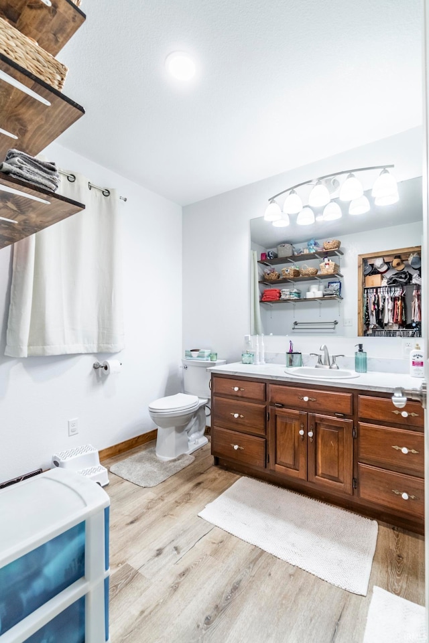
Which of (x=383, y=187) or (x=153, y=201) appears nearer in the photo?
(x=383, y=187)

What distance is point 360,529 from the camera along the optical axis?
5.49 feet

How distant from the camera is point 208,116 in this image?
6.48 feet

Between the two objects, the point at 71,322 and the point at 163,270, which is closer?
the point at 71,322

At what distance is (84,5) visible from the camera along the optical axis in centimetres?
131

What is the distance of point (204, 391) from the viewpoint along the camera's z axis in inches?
115

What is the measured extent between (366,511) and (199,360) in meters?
1.74

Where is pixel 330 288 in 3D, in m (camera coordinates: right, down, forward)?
(0.92, -0.26, 2.38)

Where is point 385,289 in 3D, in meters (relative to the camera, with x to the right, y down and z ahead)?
(1.22, -0.23, 2.14)

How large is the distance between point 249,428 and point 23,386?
161 cm

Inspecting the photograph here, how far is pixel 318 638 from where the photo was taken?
1.10 meters

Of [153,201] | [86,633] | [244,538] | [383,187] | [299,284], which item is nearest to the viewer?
[86,633]

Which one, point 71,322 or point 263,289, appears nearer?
point 71,322

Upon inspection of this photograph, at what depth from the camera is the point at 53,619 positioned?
29.1 inches

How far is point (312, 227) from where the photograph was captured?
2494 mm

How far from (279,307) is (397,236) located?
3.34ft

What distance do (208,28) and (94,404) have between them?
8.35ft

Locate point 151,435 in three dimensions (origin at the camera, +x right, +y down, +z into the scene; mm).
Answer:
(-632, 1141, 2998)

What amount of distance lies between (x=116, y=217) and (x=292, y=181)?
1554 mm

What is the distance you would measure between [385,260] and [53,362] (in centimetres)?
254

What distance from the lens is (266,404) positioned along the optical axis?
2.12 m

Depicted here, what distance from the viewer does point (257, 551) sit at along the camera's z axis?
1521mm

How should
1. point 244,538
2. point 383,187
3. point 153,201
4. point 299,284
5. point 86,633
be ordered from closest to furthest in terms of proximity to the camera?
point 86,633 → point 244,538 → point 383,187 → point 299,284 → point 153,201
